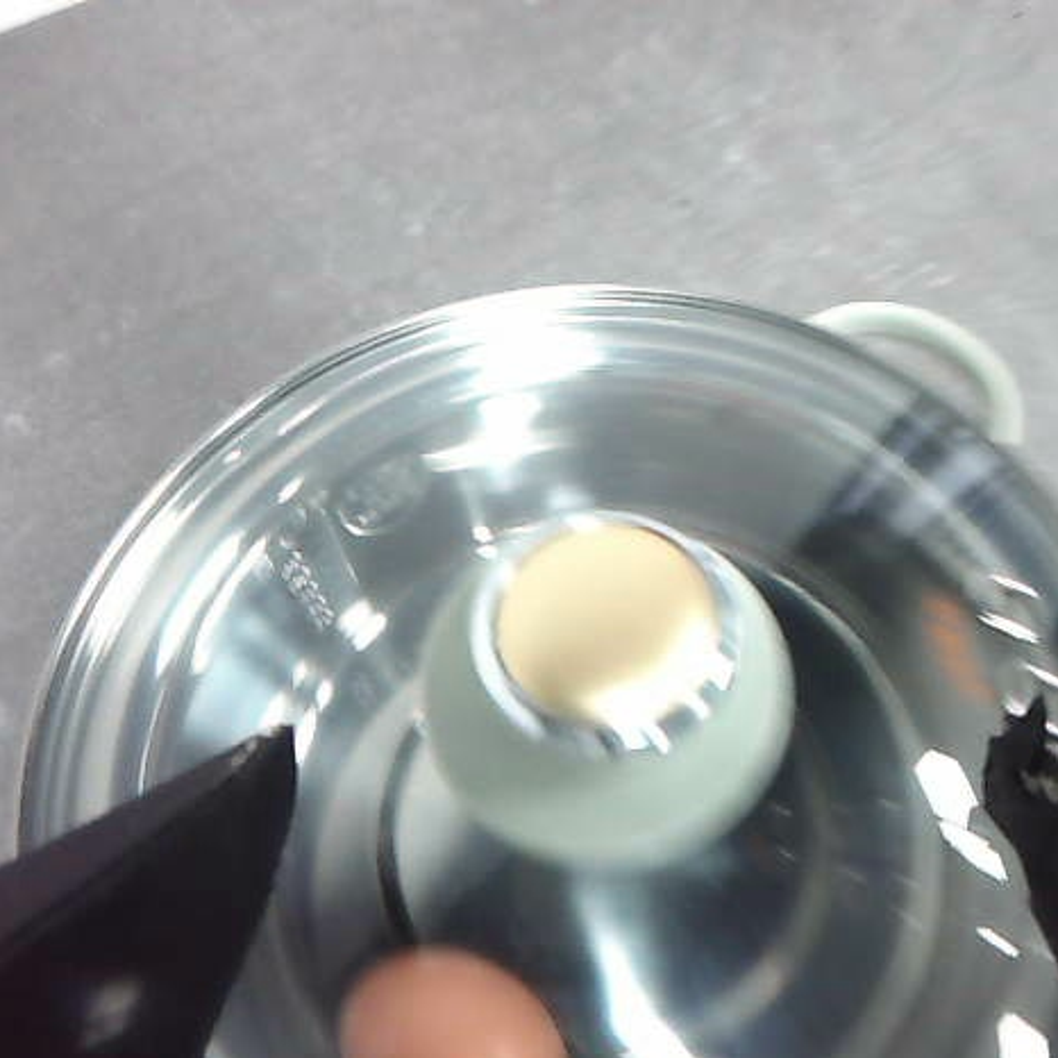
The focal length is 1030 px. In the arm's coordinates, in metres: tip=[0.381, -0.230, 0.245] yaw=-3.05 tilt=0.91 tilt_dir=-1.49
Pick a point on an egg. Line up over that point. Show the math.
Egg: pixel (452, 1029)
Spot straight below the gripper: (637, 984)
Offset right in the image ≈ -0.044 m
Offset up in the image ≈ -0.016 m
Image right, in the arm's axes = (cos(yaw), sin(yaw)) = (cos(-3.05), sin(-3.05)) = (-0.996, -0.091)
Image up, in the arm's axes = (-sin(yaw), cos(yaw)) = (0.091, -0.996)
Move = offset right × image right + offset up × image up = -0.044 × (-0.996, -0.091) + (-0.016) × (0.091, -0.996) = (0.042, 0.020) m
Goal = tip + move = (0.381, -0.230) + (0.042, 0.020) = (0.423, -0.210) m
Distance to move = √(0.042² + 0.020²) = 0.047 m
Lined up already (within 0.02 m)? 0.047 ≥ 0.02, so no
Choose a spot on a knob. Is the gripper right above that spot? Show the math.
Knob: pixel (605, 707)
Spot straight below the gripper: (637, 984)
Offset right in the image ≈ -0.007 m
Offset up in the image ≈ 0.023 m
Image right, in the arm's axes = (cos(yaw), sin(yaw)) = (cos(-3.05), sin(-3.05)) = (-0.996, -0.091)
Image up, in the arm's axes = (-sin(yaw), cos(yaw)) = (0.091, -0.996)
Move = offset right × image right + offset up × image up = -0.007 × (-0.996, -0.091) + 0.023 × (0.091, -0.996) = (0.009, -0.022) m
Goal = tip + move = (0.381, -0.230) + (0.009, -0.022) = (0.390, -0.252) m
Distance to move = √(0.009² + (-0.022)²) = 0.024 m
Lined up (within 0.02 m)? 0.024 ≥ 0.02, so no
